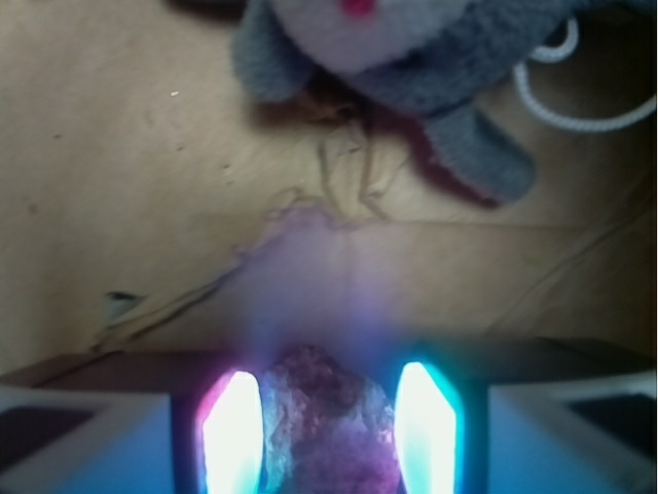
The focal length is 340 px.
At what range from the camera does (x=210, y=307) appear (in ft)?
0.233

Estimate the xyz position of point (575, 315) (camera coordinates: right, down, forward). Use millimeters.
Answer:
(56, 13, 68)

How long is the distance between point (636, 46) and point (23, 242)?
13.9cm

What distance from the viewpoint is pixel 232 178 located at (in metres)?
0.069

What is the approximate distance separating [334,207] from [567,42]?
0.150 feet

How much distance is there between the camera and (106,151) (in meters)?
0.068

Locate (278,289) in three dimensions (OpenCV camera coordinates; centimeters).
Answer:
(-0.7, 0.8, 7.1)

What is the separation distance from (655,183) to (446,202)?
0.148ft

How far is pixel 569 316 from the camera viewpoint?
0.068 m

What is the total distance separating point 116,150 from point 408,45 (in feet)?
0.197

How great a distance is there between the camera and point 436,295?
7.1 centimetres

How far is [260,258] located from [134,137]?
0.036 m

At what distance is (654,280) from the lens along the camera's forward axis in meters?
0.065

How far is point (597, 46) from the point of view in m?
0.062

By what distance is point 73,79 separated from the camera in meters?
0.066

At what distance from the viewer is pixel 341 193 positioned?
0.224 ft

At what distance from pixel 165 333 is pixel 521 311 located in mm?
76

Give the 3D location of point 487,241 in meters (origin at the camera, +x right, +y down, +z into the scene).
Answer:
(0.036, -0.002, 0.069)
